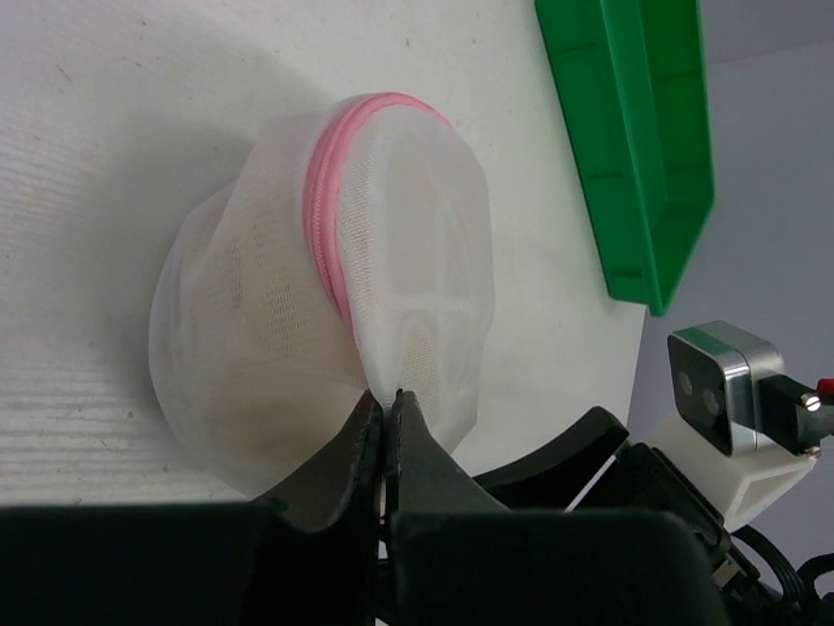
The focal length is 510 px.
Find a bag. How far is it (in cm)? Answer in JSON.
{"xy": [331, 279], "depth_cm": 14.1}
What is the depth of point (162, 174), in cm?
22.2
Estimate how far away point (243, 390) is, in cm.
17.8
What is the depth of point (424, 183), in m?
0.169
